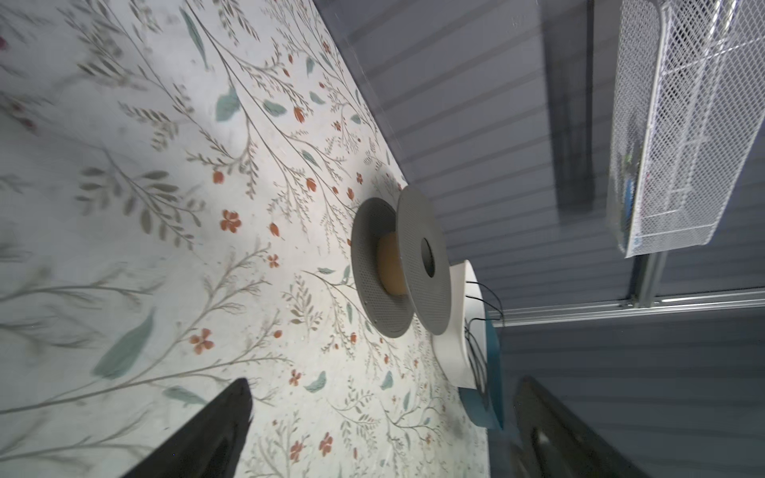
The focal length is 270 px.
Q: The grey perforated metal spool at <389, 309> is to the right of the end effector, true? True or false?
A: true
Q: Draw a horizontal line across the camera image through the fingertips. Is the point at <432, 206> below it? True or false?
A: false
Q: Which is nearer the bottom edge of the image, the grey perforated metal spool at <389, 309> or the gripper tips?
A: the gripper tips
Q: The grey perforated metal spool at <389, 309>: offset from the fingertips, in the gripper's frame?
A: right by 12 millimetres, down by 168 millimetres and forward by 240 millimetres
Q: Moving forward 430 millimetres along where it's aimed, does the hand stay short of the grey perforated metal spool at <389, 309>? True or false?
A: false
